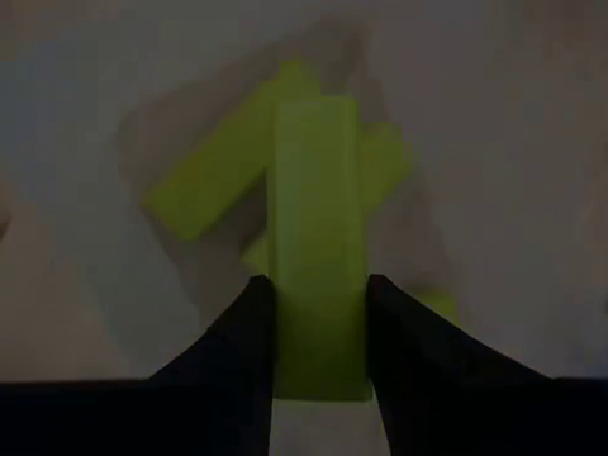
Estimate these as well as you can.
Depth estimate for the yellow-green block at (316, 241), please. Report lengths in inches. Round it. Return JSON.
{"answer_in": 4}

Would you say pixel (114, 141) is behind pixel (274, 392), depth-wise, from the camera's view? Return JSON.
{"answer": true}

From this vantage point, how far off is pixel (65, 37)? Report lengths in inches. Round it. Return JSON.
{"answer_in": 6}

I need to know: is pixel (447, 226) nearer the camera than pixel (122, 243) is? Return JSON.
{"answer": false}

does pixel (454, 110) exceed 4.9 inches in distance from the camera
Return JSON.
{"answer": true}

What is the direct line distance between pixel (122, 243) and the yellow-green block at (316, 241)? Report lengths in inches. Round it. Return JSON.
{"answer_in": 4}

